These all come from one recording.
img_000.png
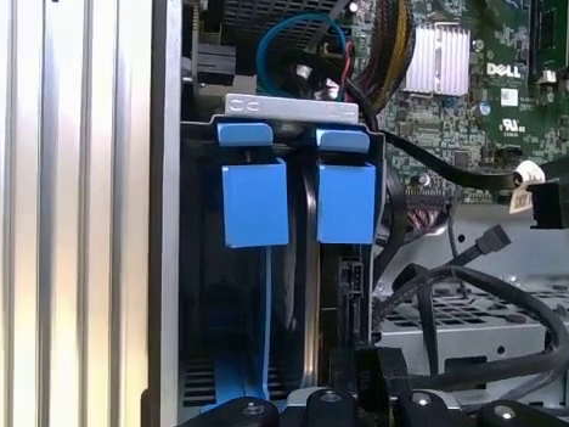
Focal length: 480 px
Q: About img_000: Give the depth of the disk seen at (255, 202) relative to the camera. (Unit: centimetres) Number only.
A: 15.5
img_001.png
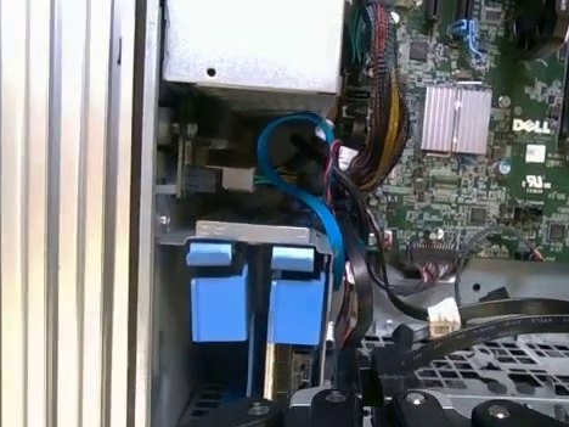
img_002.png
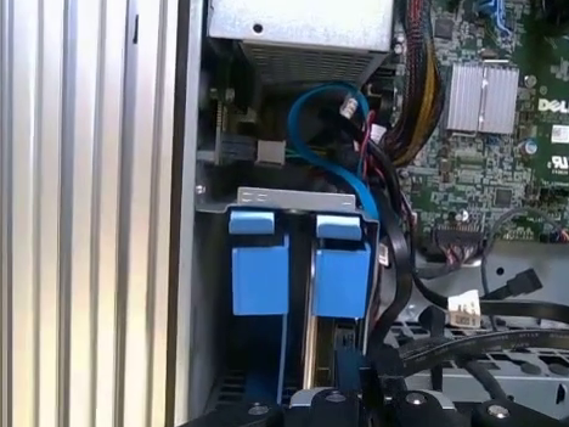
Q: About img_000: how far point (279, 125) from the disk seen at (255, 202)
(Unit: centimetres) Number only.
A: 2.7
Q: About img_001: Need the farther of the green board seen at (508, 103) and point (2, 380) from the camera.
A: point (2, 380)
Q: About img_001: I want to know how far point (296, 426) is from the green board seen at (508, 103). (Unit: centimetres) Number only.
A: 27.2
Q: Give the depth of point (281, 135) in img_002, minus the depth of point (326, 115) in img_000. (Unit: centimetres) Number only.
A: 8.4
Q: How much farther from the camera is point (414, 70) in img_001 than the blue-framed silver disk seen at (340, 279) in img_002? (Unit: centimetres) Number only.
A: 12.7
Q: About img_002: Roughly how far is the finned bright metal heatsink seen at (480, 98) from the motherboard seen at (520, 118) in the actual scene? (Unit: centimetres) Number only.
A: 3.3
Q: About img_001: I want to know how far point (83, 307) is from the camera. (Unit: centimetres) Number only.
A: 35.8
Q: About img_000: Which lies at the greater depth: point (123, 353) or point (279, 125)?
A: point (123, 353)
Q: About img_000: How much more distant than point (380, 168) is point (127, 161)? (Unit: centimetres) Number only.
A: 13.9
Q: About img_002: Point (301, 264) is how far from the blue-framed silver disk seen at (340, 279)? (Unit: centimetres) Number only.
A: 2.0
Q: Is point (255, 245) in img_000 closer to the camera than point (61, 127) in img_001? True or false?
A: True.
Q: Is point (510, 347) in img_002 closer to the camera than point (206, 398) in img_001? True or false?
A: True.
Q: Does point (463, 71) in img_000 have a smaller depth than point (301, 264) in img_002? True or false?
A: False.
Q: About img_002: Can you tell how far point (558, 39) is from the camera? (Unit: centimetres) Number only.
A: 29.8
